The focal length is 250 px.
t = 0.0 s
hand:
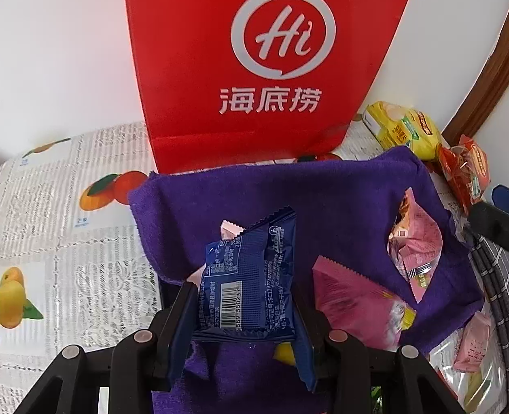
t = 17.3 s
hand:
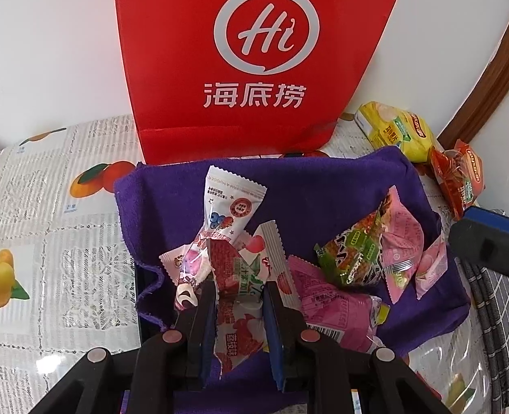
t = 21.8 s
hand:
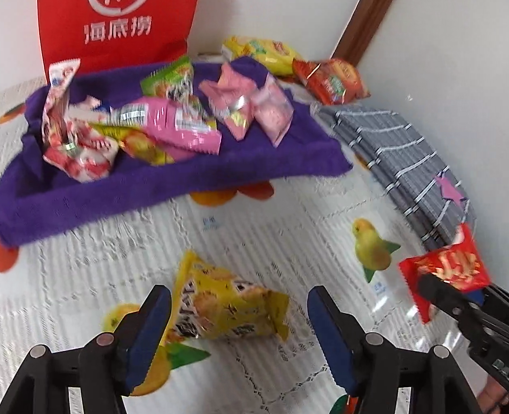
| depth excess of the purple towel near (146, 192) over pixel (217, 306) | 54 mm |
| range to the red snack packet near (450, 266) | 139 mm |
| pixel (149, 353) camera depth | 71 mm |
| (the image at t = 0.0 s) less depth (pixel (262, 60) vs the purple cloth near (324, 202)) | pixel (262, 60) |
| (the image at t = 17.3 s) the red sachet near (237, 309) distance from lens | 112 mm |
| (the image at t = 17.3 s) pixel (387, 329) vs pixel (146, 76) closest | pixel (146, 76) |
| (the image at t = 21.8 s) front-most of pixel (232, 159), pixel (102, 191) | pixel (102, 191) |
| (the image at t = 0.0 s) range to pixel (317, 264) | 216 mm |
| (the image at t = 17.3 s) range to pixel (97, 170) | 246 mm |
